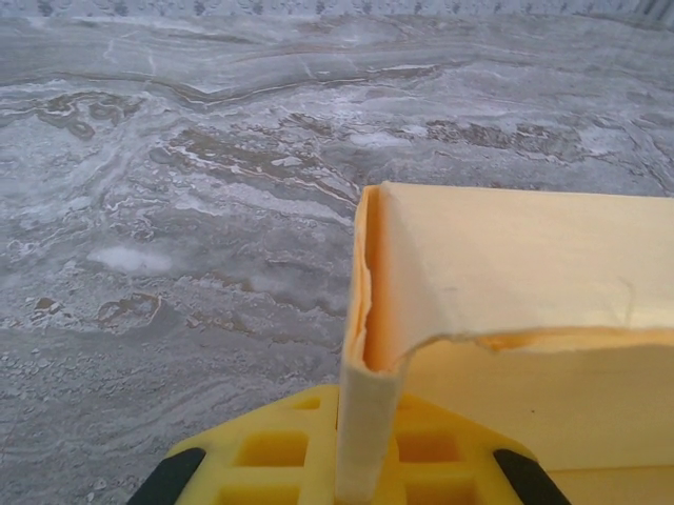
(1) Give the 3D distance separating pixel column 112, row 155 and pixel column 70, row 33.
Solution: about 0.151m
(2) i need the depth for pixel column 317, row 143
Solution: about 0.245m
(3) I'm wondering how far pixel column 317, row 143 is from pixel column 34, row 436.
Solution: about 0.188m
